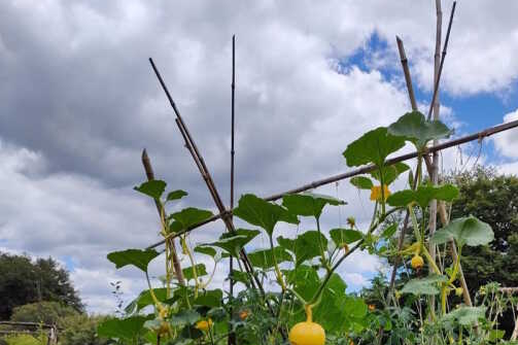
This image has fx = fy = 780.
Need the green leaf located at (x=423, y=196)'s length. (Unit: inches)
8.3
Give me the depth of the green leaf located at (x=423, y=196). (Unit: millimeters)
2318
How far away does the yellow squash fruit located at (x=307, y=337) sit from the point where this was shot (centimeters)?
224.3
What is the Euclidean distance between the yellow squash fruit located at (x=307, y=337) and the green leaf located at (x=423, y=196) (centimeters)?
54.0
